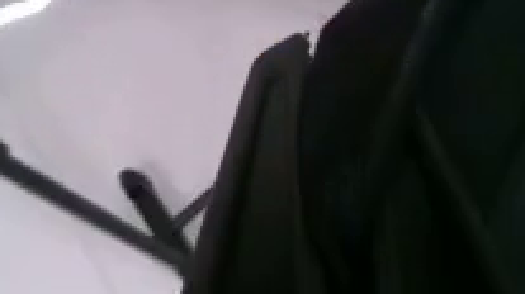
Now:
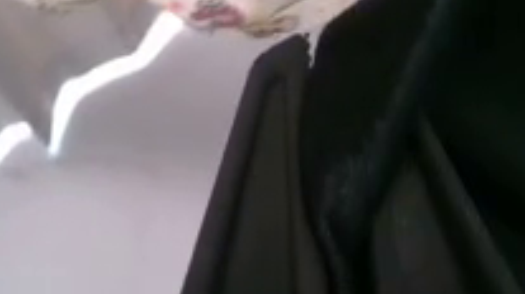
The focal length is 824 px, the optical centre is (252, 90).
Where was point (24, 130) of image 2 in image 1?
out of view
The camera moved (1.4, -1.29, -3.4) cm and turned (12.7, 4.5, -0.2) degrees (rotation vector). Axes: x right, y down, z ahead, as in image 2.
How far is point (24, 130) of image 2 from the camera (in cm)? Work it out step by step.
Match in image 1: out of view, so can't triangulate
Depth ≈ 159.5 cm
